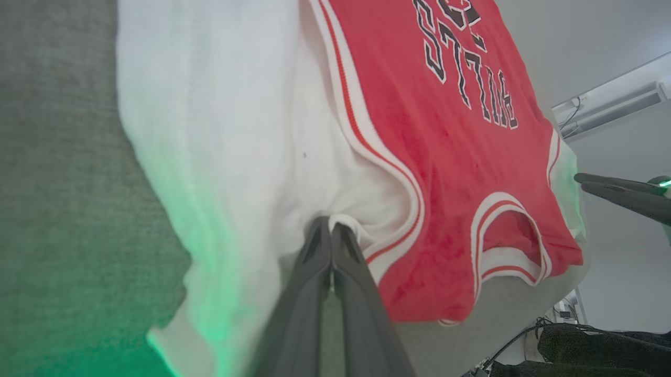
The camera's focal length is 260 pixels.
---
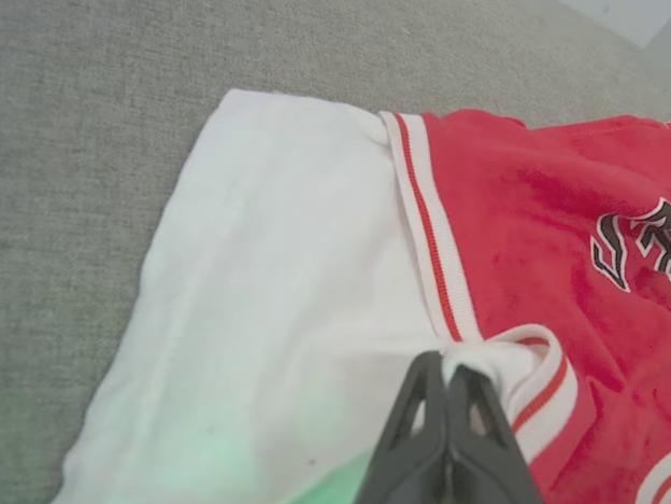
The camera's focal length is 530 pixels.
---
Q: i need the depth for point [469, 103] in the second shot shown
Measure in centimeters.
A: About 23.9 cm from the camera.
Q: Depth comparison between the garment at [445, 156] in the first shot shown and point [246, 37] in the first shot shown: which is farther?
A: That would be the garment at [445, 156] in the first shot shown.
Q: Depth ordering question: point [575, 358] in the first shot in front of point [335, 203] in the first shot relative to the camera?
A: no
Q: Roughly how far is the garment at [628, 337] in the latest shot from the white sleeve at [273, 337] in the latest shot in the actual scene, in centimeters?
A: ~13.7 cm
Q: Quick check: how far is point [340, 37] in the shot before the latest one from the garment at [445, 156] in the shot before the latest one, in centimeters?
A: About 8.8 cm apart.
